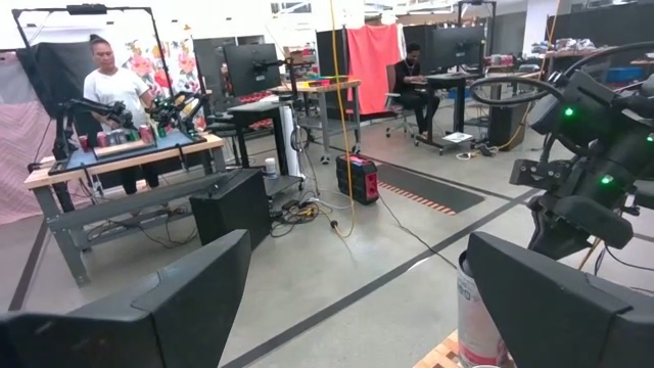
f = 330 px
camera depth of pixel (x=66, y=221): 7.3 feet
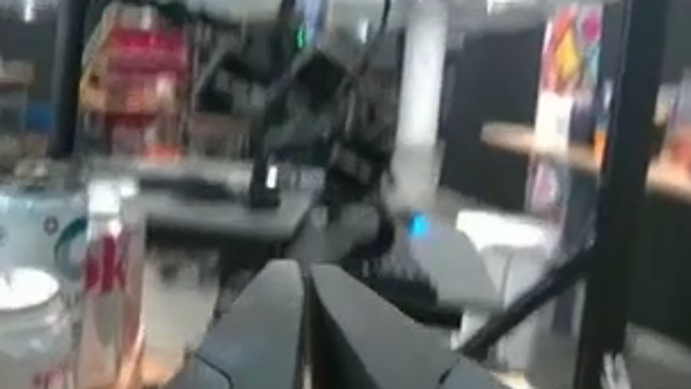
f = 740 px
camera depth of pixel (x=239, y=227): 3.6 feet
